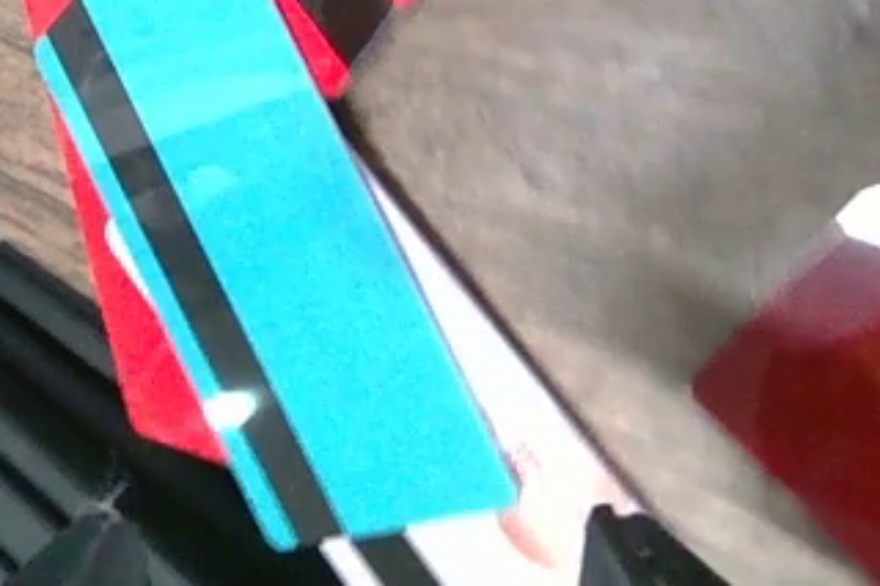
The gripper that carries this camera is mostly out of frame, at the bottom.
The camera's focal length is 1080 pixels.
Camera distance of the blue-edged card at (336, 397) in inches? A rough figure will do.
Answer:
6
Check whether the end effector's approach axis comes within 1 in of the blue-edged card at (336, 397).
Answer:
Yes.
